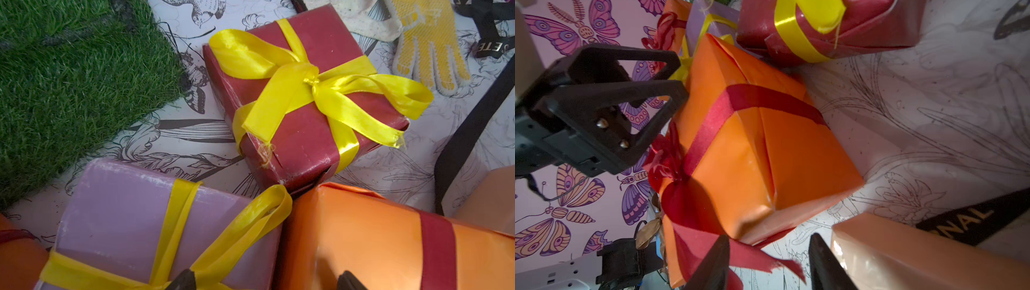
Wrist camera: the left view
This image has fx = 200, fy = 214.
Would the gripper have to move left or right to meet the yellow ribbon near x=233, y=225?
left
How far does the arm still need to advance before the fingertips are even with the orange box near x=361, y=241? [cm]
It's 1.4cm.
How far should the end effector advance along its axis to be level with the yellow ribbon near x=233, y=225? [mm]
About 31mm along the axis.
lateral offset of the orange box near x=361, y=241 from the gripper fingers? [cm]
Estimate: 4.9cm to the right.
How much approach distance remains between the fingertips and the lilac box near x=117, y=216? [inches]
Close to 1.3in.
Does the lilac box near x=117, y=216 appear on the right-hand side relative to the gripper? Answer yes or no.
no
